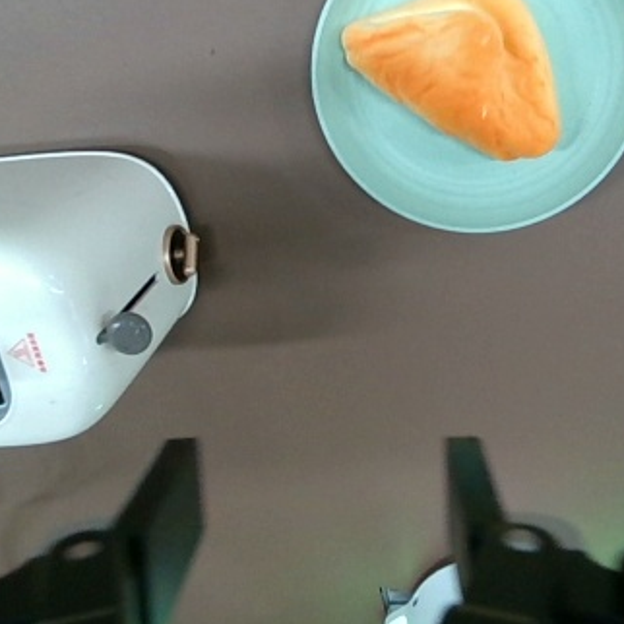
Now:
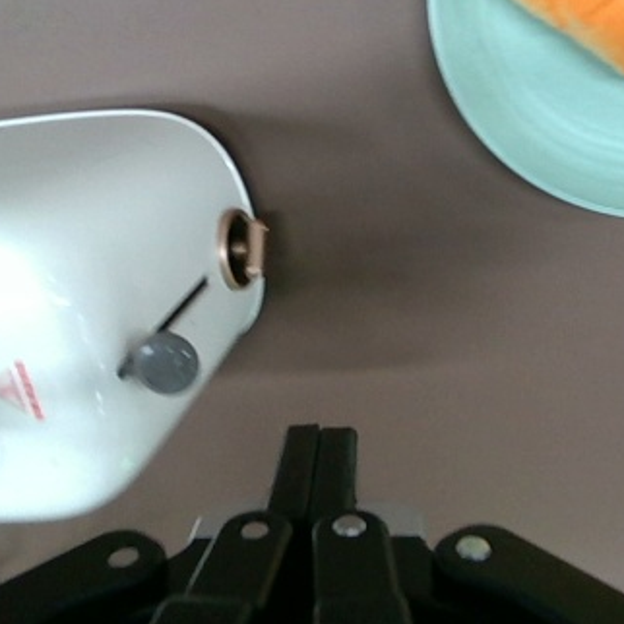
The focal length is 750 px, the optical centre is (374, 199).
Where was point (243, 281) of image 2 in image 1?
[182, 278]
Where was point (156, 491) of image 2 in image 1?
[112, 443]
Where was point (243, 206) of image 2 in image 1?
[181, 223]
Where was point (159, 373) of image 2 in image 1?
[125, 340]
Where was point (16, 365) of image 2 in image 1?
[28, 335]
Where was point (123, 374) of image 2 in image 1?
[100, 341]
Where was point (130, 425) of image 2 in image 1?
[105, 375]
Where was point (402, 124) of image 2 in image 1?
[297, 163]
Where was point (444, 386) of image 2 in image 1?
[334, 354]
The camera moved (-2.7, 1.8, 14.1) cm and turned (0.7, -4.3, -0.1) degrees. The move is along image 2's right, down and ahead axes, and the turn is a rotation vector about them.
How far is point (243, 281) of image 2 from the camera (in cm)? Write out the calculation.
In image 1: (182, 278)
Lens distortion: small
Corrected for the turn = (182, 278) rotated by (-0.7, 4.3, 0.1) degrees = (241, 286)
Parallax in y = 286 - 281 = 5 px, too small to triangulate
Depth ≈ 36.2 cm
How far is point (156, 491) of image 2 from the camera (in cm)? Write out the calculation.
In image 1: (112, 443)
Lens distortion: small
Corrected for the turn = (112, 443) rotated by (-0.7, 4.3, 0.1) degrees = (172, 447)
Parallax in y = 447 - 491 = -44 px
Pixels from centre = 447 - 199 = 248 px
Depth = (focal length * move down - pixels from centre * move ahead) / parallax = (750 * 1.8 - 248 * 14.1) / (-44) = (1350 - 3496.8) / (-44) = -2146.8 / (-44) = 48.8 cm
